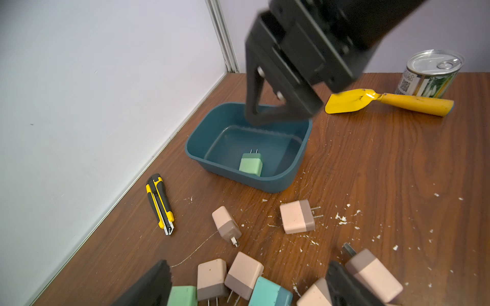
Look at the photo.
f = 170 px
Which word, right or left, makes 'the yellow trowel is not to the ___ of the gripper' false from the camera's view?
right
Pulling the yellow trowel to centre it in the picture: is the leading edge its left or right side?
left
